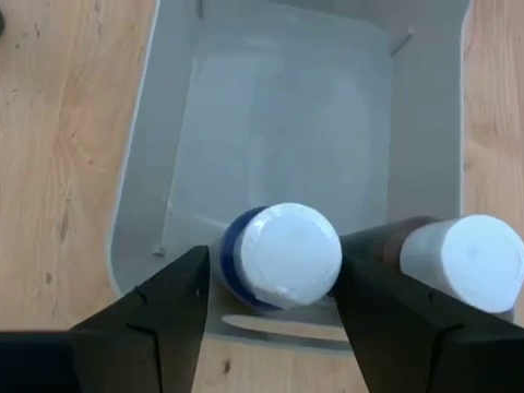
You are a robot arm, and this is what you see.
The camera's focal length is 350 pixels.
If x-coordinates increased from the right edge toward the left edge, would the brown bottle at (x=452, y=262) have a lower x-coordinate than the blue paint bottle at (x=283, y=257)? yes
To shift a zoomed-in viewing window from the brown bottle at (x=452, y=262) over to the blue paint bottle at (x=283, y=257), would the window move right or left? left
